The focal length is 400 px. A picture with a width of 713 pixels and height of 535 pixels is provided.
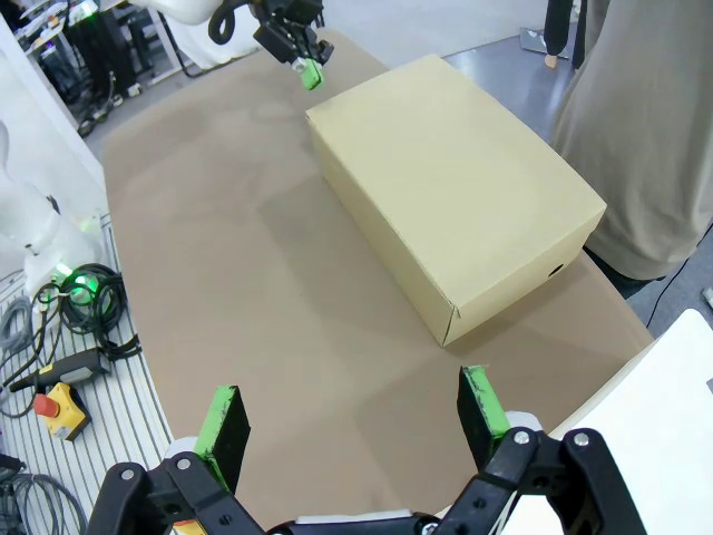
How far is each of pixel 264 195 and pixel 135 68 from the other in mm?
2895

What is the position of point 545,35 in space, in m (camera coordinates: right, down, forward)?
(1.162, -1.487, 1.986)

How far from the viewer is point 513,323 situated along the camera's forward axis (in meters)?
0.467

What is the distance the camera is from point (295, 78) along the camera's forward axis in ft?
2.440

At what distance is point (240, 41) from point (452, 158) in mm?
2481

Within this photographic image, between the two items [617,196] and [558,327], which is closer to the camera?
[558,327]

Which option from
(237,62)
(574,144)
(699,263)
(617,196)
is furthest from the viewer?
(699,263)

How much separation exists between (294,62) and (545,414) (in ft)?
1.766

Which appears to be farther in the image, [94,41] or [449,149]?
[94,41]

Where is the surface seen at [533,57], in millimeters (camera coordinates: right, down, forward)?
(1150, -1429, 2192)

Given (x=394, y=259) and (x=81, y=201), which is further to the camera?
(x=81, y=201)

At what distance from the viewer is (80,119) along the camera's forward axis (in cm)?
225.4

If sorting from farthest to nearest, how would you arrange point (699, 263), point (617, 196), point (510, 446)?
point (699, 263)
point (617, 196)
point (510, 446)

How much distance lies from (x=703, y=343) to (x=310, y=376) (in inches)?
17.32

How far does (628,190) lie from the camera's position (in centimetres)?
51.3

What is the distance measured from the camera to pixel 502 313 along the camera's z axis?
1.553ft

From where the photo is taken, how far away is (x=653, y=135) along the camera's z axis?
42.5 centimetres

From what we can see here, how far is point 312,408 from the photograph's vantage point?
0.446 metres

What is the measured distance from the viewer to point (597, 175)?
0.569m

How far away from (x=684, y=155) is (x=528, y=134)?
9.33 inches

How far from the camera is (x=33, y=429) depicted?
1.923 ft

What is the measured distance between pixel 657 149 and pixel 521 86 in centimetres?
193.2

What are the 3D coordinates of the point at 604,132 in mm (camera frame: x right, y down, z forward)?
(379, -221, 509)
